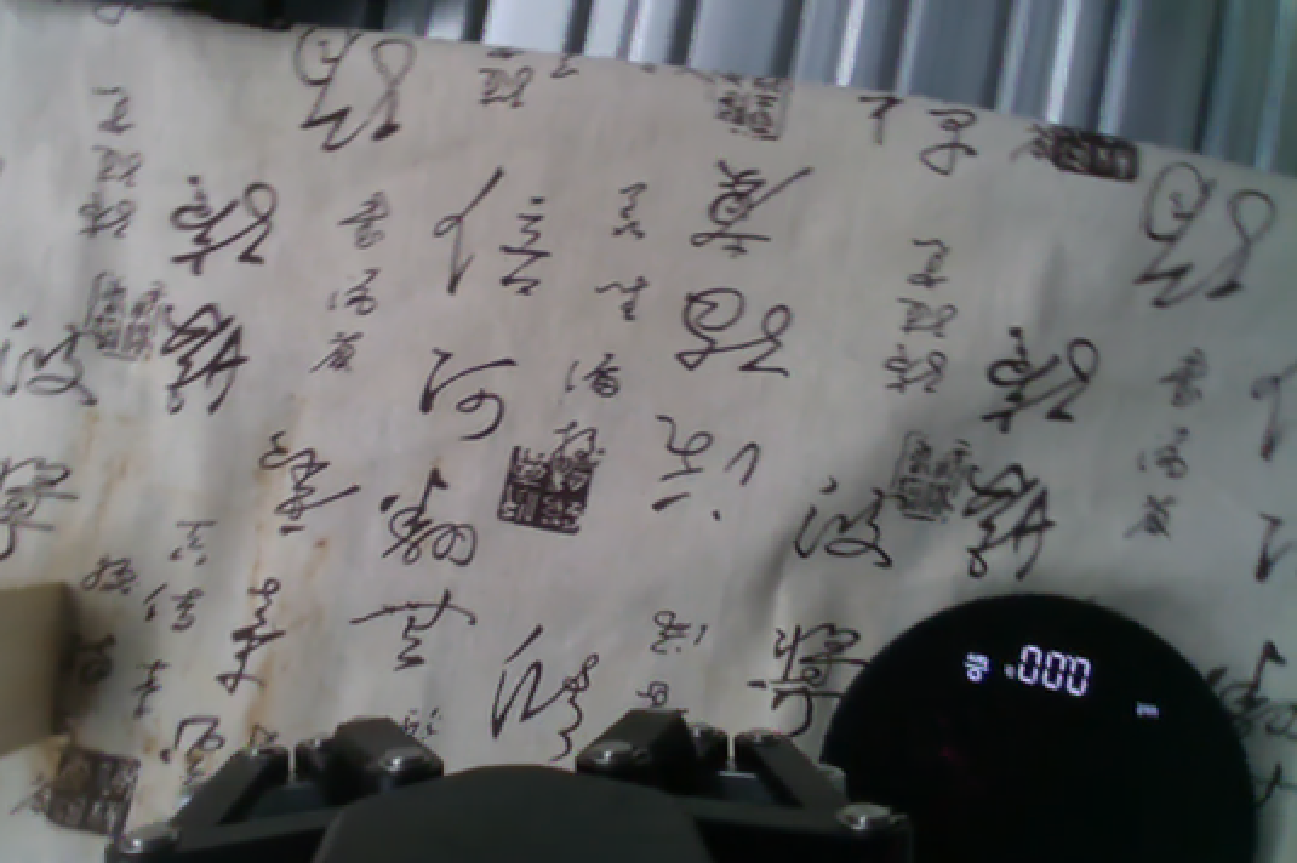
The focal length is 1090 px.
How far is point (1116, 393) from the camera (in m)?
0.392
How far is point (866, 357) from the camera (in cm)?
39.4
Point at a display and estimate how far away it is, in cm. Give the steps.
Position in the image: (1031, 726)
Edges: (827, 733), (1235, 733)
Size in the image = 1235 - 827 = 408 px
True size ≈ 13.5 cm
Distance from the camera = focal length * true size / size in the image = 1090 * 13.5 / 408 = 36.1 cm
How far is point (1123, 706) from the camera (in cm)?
37.1
